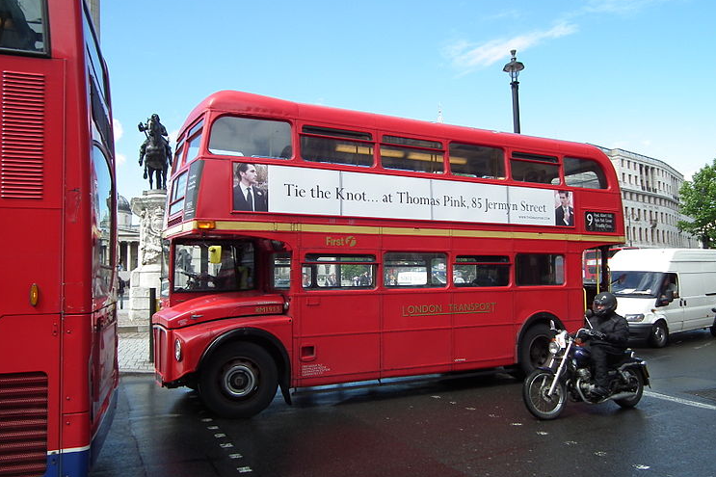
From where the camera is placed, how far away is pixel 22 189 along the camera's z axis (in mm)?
3748

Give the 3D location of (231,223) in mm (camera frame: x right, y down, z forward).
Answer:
(-1659, -203, 7456)

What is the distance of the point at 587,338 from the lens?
7513 millimetres

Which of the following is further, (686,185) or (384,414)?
(686,185)

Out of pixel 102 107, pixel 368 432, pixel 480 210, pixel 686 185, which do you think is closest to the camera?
pixel 102 107

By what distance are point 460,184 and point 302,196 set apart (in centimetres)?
282

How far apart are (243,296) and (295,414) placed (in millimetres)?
1795

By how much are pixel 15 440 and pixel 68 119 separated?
216cm

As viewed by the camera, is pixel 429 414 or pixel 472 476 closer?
pixel 472 476

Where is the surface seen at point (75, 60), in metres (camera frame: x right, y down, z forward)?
(-1.97, -1.24, 3.95)

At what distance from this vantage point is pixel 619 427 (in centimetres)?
701

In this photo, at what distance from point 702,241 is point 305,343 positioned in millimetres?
56683

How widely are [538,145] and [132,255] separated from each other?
249 ft

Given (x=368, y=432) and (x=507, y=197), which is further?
(x=507, y=197)

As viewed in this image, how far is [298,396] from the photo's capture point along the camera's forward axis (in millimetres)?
9020

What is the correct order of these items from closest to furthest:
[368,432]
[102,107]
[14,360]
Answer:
[14,360] → [102,107] → [368,432]

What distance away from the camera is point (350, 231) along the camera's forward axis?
8.34 metres

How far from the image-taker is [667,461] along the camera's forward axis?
18.6 feet

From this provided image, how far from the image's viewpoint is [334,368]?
812 cm

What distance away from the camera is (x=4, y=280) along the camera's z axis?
12.1 feet

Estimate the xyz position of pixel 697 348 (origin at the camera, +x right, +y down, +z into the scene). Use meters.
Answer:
(8.73, 2.82, 14.57)

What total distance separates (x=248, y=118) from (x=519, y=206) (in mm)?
4957

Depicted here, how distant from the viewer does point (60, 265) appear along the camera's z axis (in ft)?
12.5
